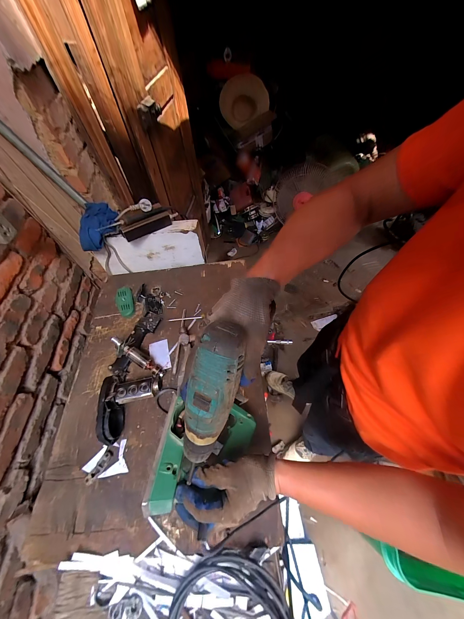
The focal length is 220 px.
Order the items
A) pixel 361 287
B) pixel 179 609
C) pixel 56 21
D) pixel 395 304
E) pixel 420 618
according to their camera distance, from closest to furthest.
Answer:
pixel 395 304 < pixel 179 609 < pixel 56 21 < pixel 420 618 < pixel 361 287

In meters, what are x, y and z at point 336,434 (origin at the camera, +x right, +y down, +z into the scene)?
(0.245, 0.291, 0.521)

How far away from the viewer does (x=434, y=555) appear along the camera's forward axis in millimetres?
252

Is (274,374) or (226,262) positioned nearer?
(226,262)

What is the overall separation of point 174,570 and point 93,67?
131.2 centimetres

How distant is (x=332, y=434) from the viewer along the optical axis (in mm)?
535

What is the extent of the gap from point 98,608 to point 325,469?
17.48 inches

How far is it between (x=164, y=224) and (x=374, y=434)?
0.720 m

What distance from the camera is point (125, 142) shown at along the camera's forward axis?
0.837 meters

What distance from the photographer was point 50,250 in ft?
2.567

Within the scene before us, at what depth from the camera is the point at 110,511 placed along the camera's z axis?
0.427 m

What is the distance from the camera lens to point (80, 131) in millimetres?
737

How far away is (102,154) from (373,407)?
1.090 m

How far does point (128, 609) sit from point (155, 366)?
395mm

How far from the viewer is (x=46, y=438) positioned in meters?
0.657

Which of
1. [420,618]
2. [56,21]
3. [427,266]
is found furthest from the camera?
[420,618]

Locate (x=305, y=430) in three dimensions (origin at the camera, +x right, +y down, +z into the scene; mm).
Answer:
(261, 429, 792)

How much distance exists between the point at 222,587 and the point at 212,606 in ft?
0.088

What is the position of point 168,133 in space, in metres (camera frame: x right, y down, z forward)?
(-0.309, -0.852, 1.080)

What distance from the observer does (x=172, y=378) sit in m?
0.555

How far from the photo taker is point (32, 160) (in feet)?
1.904

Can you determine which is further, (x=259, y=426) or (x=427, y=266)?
(x=259, y=426)

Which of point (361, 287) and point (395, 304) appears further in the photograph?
point (361, 287)
